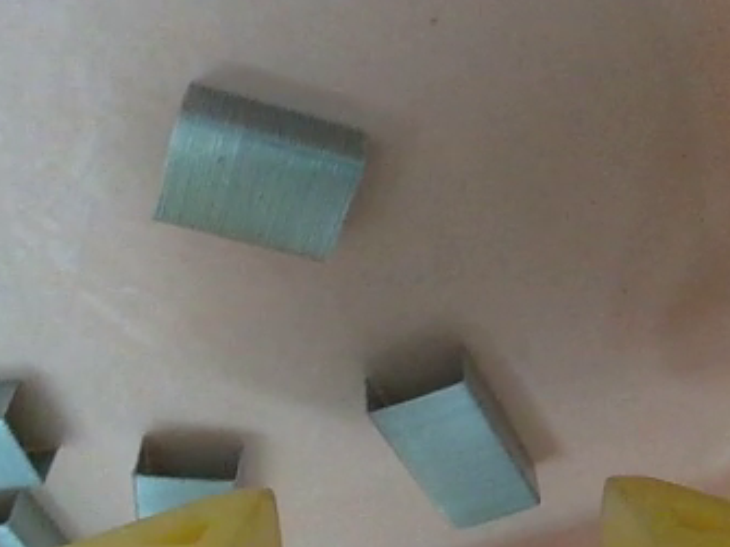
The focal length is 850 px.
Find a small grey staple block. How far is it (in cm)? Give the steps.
Location: (262, 175)
Edge pixels: (168, 149), (351, 198)
Size in pixels = sqrt((351 - 168)^2 + (198 - 149)^2) = 189 px
Real size: about 1.8 cm
Depth = focal length * real size / size in pixels = 850 * 1.8 / 189 = 8.1 cm
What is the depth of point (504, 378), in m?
0.105
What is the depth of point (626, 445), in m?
0.114
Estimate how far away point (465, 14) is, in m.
0.077
